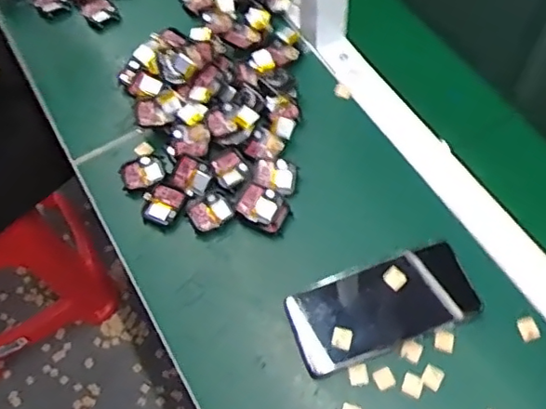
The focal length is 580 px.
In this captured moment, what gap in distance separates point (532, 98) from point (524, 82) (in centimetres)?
3.6

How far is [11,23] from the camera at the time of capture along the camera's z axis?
2.518ft

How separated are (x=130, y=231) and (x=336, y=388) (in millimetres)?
247

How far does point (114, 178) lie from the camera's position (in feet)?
1.99

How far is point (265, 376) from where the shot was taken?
50.3cm

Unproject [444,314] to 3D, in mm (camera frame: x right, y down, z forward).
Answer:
(151, 97, 506)

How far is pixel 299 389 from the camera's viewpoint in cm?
49.3

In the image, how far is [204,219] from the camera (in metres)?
0.57

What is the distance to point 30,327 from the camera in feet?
3.66

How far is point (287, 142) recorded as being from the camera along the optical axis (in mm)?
606

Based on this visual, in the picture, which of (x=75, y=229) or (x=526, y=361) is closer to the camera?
(x=526, y=361)

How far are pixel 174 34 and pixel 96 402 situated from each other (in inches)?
33.40

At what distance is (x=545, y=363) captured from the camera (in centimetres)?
48.6

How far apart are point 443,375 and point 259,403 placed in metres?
0.16

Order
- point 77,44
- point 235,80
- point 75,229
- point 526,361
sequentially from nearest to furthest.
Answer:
point 526,361, point 235,80, point 77,44, point 75,229

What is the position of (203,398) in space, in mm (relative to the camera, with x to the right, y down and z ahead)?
(-60, 168, 502)

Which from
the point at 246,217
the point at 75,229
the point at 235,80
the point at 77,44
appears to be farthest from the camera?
the point at 75,229

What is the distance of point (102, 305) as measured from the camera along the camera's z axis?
127.7 centimetres

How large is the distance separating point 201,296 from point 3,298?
964mm

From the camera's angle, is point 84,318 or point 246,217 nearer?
point 246,217

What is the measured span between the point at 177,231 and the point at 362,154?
20.5 cm

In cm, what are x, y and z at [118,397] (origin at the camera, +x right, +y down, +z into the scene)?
(-32.2, 40.3, 121.6)

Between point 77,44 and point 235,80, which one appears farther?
point 77,44
